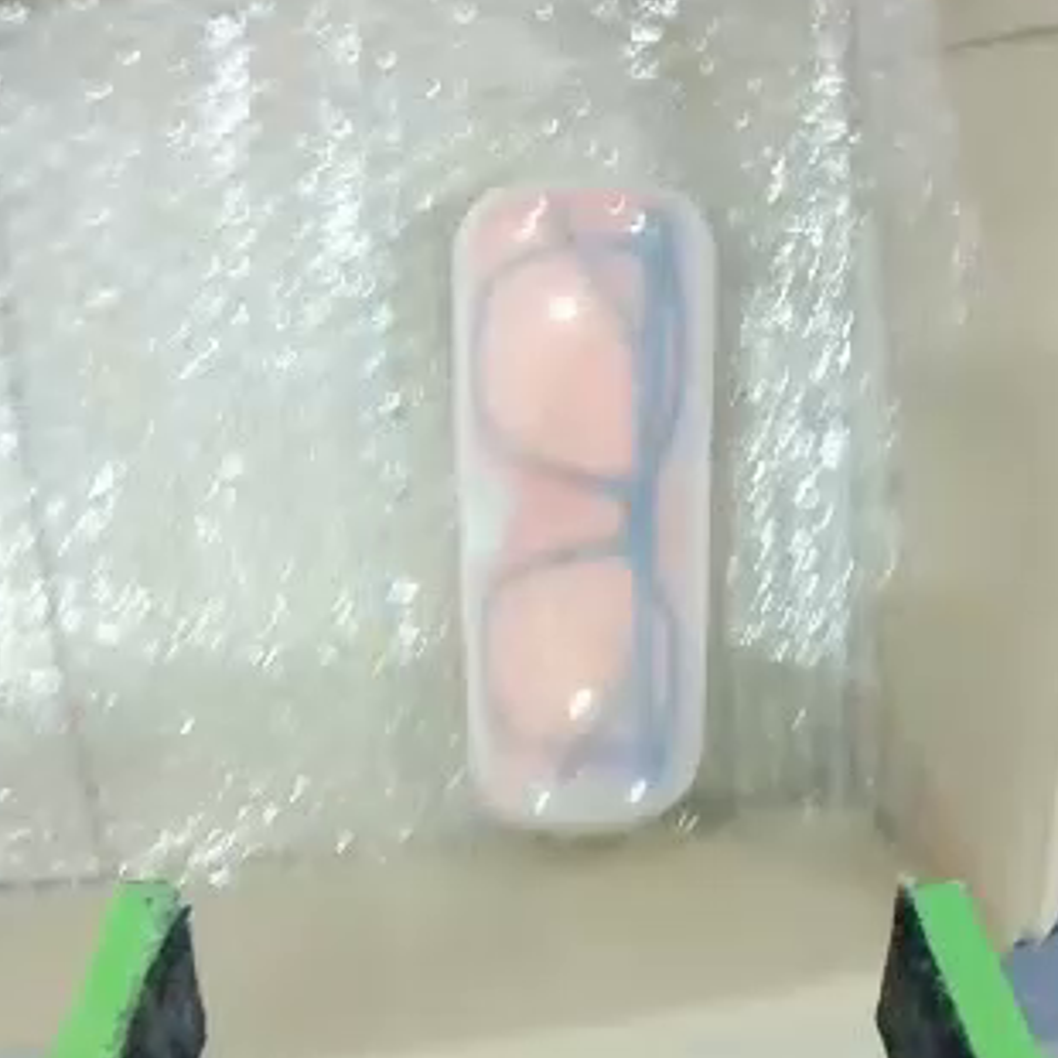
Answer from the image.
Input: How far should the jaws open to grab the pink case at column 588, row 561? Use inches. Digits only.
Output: 2.3
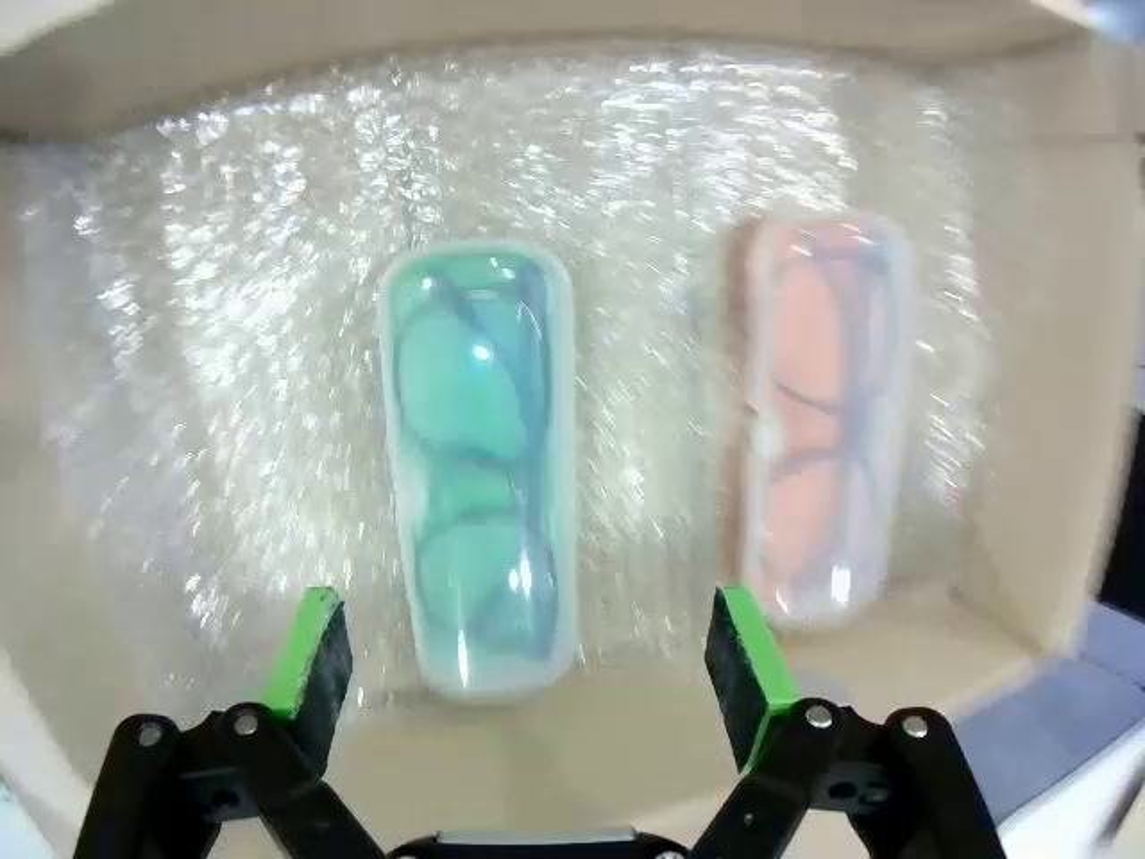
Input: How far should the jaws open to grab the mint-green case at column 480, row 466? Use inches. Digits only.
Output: 2.5
